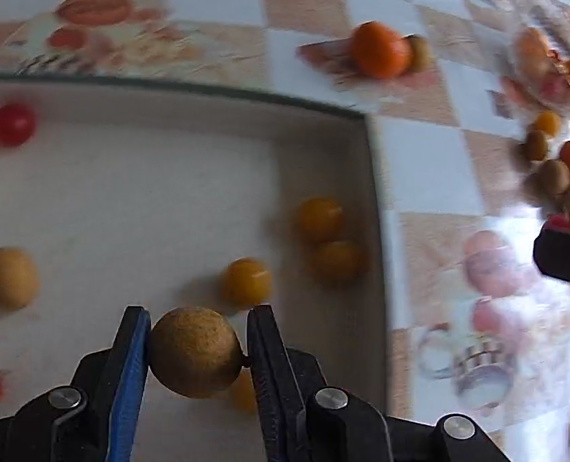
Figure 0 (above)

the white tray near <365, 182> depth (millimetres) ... 197
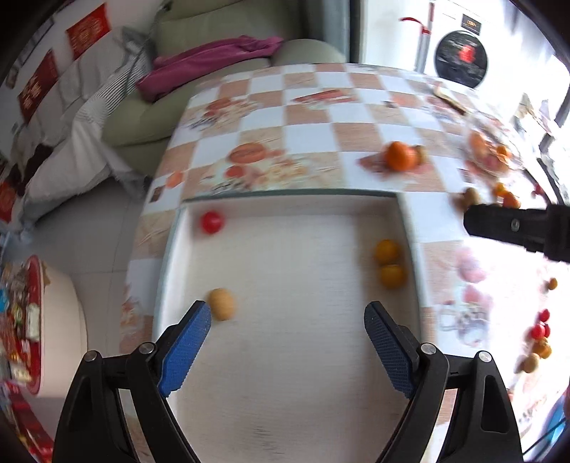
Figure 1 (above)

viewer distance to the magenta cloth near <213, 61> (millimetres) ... 559
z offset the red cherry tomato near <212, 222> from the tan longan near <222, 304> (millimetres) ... 41
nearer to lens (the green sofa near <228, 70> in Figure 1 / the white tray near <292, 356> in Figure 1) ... white tray
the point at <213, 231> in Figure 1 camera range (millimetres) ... 205
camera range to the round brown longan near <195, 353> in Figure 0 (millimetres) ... 101
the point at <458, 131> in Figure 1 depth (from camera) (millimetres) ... 257
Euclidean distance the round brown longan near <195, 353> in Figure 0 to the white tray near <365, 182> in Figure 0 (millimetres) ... 124
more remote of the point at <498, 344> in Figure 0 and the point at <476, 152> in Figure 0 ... point at <476, 152> in Figure 0
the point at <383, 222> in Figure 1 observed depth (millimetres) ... 200
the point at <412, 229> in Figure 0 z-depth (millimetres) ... 226
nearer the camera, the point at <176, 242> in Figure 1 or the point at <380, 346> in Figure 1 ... point at <380, 346> in Figure 1
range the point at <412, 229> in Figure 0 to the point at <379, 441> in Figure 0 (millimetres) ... 169
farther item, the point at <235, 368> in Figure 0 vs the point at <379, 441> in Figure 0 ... point at <235, 368> in Figure 0
